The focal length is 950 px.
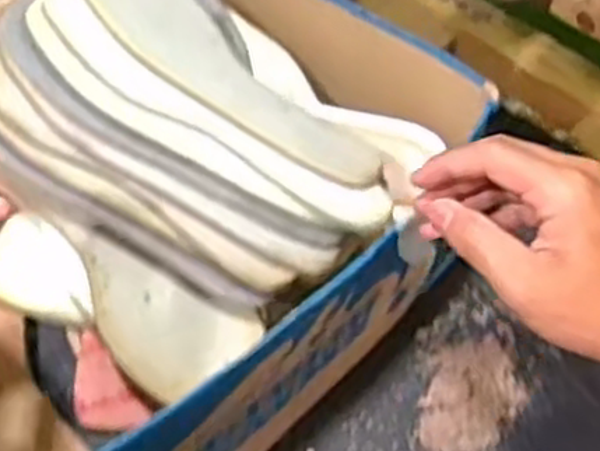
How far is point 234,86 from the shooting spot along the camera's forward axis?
57.8 centimetres

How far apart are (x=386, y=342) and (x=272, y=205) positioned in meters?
0.171

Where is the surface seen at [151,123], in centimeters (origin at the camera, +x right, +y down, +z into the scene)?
(-8.5, -5.8, 54.4)

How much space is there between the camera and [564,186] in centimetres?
41.2

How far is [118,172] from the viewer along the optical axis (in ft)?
1.762

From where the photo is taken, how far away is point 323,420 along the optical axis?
63.4 centimetres

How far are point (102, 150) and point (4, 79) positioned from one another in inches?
2.92

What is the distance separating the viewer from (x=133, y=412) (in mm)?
580

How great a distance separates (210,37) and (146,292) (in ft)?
0.555

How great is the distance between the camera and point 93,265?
56.0cm

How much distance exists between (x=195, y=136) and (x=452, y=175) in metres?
0.168

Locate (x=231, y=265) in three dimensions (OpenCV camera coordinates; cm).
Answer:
(-3.8, 2.2, 52.6)

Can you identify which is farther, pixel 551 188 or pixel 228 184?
pixel 228 184

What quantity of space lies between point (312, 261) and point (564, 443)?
220mm

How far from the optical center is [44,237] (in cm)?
61.6

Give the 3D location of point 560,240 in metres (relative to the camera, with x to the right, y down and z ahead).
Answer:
(0.113, 0.006, 0.412)

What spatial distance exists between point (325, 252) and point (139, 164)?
117 millimetres

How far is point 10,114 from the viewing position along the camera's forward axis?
542 millimetres

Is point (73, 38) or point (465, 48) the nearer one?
point (73, 38)

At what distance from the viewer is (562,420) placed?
24.53 inches

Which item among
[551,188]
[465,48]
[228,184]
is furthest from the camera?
[465,48]

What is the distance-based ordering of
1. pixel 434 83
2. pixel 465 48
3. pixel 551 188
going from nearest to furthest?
pixel 551 188
pixel 434 83
pixel 465 48

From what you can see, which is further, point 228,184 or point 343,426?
point 343,426
